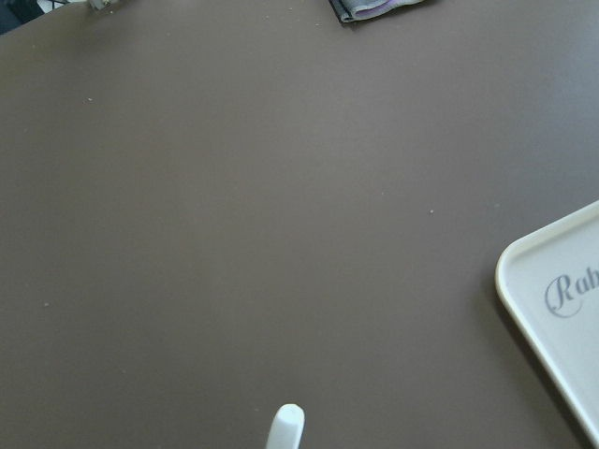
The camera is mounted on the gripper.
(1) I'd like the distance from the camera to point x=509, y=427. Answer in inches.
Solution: The distance between the lens and point x=509, y=427 is 11.2 inches.
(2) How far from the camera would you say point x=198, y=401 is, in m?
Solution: The distance from the camera to point x=198, y=401 is 0.316 meters.
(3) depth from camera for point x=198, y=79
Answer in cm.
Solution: Along the camera's viewing axis, point x=198, y=79 is 44.7 centimeters out.
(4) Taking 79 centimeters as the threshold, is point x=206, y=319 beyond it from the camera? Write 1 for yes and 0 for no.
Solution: 0
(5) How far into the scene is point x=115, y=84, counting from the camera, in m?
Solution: Point x=115, y=84 appears at a camera distance of 0.458 meters.
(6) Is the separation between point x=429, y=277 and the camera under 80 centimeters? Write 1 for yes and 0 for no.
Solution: 1
